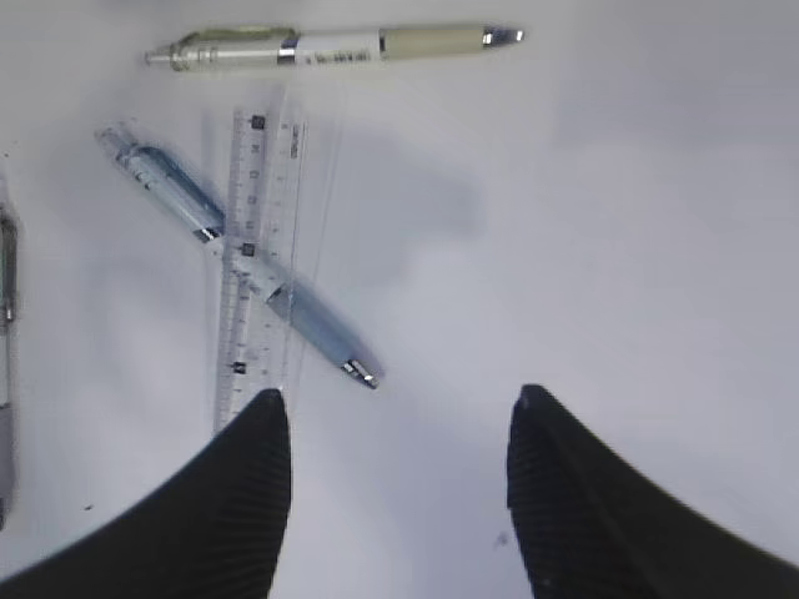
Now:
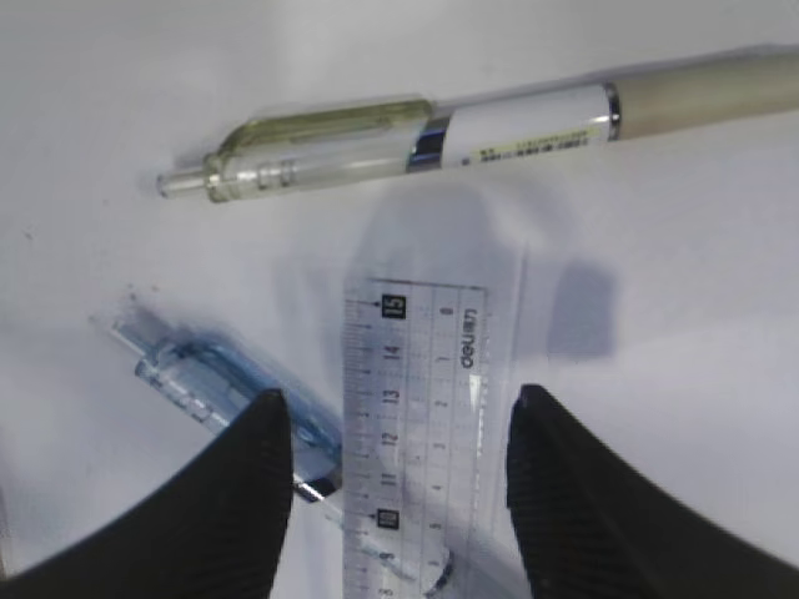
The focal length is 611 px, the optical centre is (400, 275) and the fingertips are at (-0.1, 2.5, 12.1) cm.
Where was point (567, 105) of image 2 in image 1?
[358, 36]
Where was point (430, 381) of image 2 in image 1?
[275, 165]
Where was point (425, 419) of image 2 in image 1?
[271, 188]
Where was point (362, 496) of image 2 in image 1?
[235, 235]
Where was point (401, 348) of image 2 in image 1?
[261, 146]
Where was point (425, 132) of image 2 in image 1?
[285, 38]
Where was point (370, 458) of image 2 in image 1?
[240, 211]
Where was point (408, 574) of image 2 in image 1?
[258, 286]
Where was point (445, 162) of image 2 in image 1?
[297, 61]
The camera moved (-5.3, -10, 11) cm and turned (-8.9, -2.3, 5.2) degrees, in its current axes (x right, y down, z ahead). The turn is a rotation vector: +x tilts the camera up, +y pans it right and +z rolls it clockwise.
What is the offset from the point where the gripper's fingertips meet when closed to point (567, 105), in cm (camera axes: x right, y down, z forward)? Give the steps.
Same point in image 1: (358, 36)
Lens distortion: small
Corrected for the turn = (358, 36) rotated by (8.9, 2.3, -5.2) degrees = (353, -76)
Disparity in x = 353 - 567 = -214 px
Pixels from centre = 353 - 400 = -47 px
Depth = (focal length * move right - pixels from centre * move ahead) / disparity = (611 * (-5.3) - (-47) * 11) / (-214) = (-3238.3 - (-517)) / (-214) = -2721.3 / (-214) = 12.7 cm
Right of the camera = (x - centre x) * depth / focal length = (567 - 400) * 12.7 / 611 = 3.5 cm
Down from the camera = (y - centre y) * depth / focal length = (105 - 275) * 12.7 / 611 = -3.5 cm
Offset = (right, down, depth) - fingertips = (3.5, -3.5, 12.7) - (-0.1, 2.5, 12.1) = (3.6, -6.0, 0.6) cm
Between the fingers? no
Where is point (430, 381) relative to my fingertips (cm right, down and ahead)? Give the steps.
Same point in image 1: (275, 165)
Lens distortion: small
Corrected for the turn = (275, 165) rotated by (8.9, 2.3, -5.2) degrees = (282, 76)
Disparity in y = 76 - 381 = -305 px
Pixels from centre = 76 - 275 = -199 px
Depth = (focal length * move down - pixels from centre * move ahead) / disparity = (611 * (-10) - (-199) * 11) / (-305) = (-6110 - (-2189)) / (-305) = -3921 / (-305) = 12.9 cm
Right of the camera = (x - centre x) * depth / focal length = (430 - 400) * 12.9 / 611 = 0.6 cm
Down from the camera = (y - centre y) * depth / focal length = (381 - 275) * 12.9 / 611 = 2.2 cm
Offset = (right, down, depth) - fingertips = (0.6, 2.2, 12.9) - (-0.1, 2.5, 12.1) = (0.7, -0.3, 0.8) cm
Between the fingers? maybe
